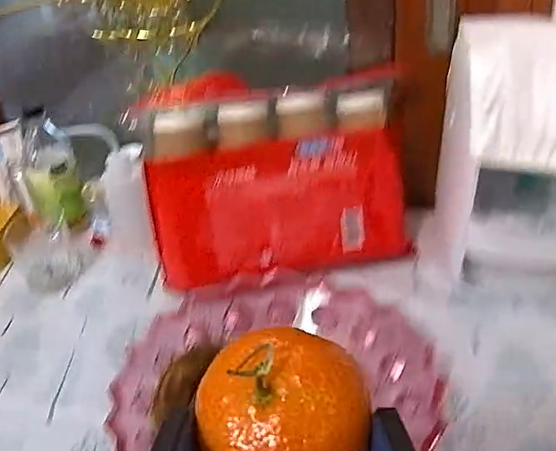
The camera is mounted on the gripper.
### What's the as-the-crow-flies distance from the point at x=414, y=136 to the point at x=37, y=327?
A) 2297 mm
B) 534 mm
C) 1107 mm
B) 534 mm

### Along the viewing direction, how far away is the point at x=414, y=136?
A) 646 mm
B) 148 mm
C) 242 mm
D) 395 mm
A) 646 mm

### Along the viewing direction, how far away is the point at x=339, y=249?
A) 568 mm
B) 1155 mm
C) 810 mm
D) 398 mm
A) 568 mm

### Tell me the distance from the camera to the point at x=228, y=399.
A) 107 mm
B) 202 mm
A) 107 mm

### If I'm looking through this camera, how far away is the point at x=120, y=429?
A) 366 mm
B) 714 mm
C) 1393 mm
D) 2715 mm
A) 366 mm

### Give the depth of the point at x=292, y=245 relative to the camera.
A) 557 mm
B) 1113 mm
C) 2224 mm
A) 557 mm

